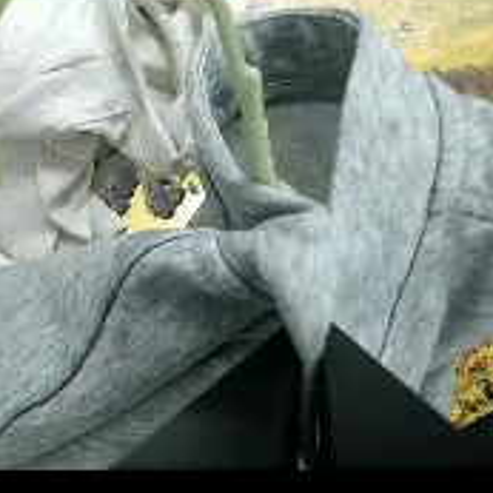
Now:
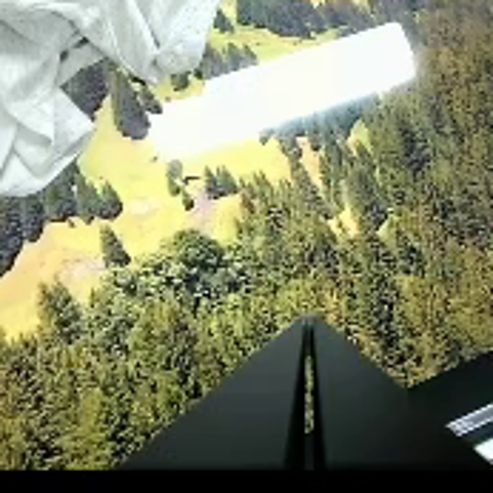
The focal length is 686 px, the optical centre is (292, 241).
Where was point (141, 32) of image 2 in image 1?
[162, 140]
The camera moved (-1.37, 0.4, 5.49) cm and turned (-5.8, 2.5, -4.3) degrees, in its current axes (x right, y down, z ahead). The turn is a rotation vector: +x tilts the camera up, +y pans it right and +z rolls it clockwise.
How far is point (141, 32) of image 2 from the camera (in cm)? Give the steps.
Match in image 1: (162, 140)
Lens distortion: small
With the camera's turn undone = (162, 140) rotated by (5.8, -2.5, 4.3) degrees = (138, 56)
Shift in y = 56 − 32 = 24 px
Pixels from centre = 56 − 241 = -185 px
Depth = (focal length × move down − pixels from centre × move ahead) ÷ shift = (686 × 0.4 − (-185) × 5.49) ÷ 24 = (274.4 − (-1015.65)) ÷ 24 = 1290.05 ÷ 24 = 53.8 cm
